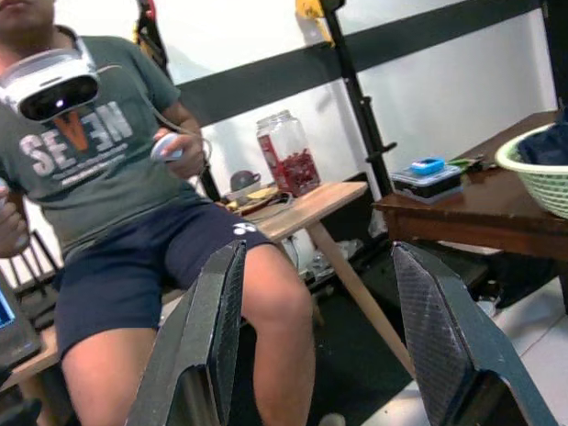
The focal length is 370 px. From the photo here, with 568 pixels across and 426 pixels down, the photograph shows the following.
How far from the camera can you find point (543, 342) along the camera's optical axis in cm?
111.7

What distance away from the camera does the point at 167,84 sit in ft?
2.855

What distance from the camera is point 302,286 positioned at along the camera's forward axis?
619mm

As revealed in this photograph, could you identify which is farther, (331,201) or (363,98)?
(363,98)

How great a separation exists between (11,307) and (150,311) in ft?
1.098

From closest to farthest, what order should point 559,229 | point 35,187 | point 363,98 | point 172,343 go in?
point 172,343 → point 559,229 → point 35,187 → point 363,98

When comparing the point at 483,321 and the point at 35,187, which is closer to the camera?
the point at 483,321

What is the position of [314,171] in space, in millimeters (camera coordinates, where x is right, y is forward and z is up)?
(86, 1053, 120)

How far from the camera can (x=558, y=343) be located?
3.589 feet

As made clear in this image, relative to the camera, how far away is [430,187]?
721 mm

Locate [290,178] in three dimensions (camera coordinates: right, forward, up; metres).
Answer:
(0.018, 1.031, 0.097)

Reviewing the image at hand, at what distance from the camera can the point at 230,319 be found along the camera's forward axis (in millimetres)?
86

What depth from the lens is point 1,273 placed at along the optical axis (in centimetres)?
77.9

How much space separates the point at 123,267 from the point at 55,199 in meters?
0.209

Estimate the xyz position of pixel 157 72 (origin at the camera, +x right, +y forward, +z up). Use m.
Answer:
(-0.294, 0.851, 0.328)

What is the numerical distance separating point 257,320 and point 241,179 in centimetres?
69.0

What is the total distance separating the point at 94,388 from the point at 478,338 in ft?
1.866

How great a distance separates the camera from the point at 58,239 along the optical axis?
0.772m

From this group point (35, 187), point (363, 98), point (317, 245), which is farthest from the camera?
point (363, 98)

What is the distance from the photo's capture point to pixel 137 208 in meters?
0.758

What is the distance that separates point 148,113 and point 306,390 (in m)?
0.644

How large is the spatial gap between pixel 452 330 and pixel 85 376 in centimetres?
58.2

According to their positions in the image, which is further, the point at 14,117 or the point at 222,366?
the point at 14,117
